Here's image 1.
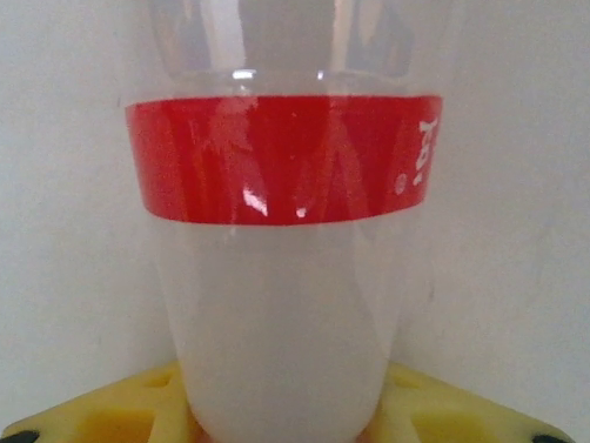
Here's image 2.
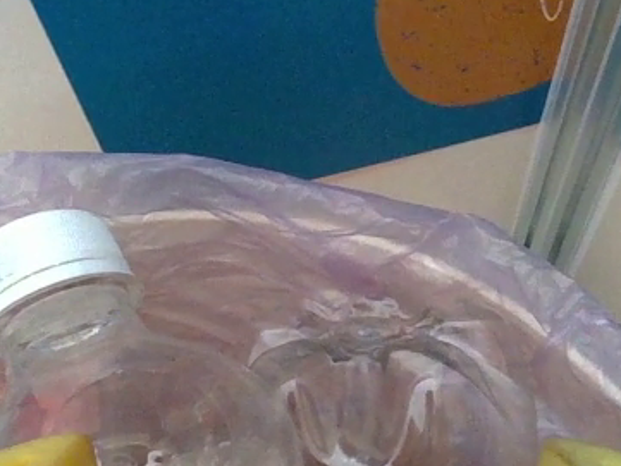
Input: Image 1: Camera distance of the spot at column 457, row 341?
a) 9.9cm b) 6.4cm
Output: a
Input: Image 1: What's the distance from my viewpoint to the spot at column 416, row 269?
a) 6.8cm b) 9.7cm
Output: b
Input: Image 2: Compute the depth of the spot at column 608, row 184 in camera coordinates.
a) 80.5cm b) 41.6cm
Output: b
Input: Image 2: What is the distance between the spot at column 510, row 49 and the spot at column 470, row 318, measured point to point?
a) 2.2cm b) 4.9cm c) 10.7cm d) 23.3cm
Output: d
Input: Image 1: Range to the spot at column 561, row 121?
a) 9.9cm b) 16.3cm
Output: a
